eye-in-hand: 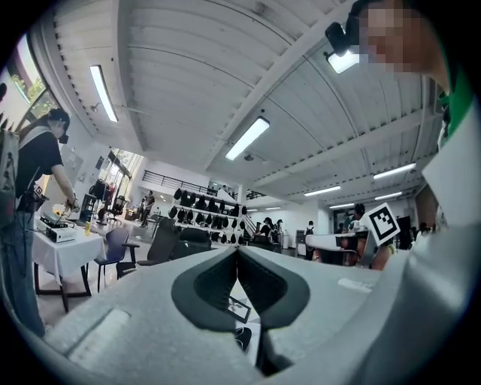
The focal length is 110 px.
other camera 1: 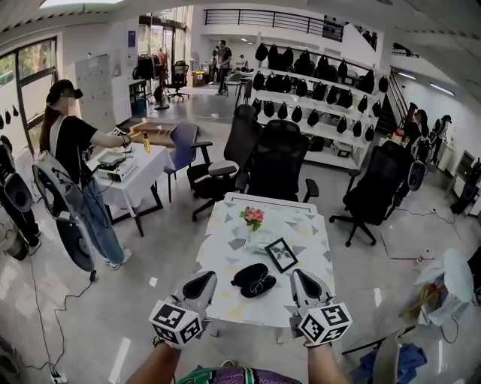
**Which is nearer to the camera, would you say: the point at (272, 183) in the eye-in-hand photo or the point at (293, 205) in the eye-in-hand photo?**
the point at (272, 183) in the eye-in-hand photo

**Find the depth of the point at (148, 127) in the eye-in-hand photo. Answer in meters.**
2.04m

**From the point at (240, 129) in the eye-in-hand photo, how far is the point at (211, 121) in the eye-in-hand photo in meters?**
0.56m

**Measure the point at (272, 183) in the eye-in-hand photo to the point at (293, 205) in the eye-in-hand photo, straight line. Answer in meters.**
2.12m

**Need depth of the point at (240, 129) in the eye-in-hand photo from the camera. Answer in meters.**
2.02m

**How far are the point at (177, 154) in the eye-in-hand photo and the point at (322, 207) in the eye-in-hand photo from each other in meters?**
6.23m

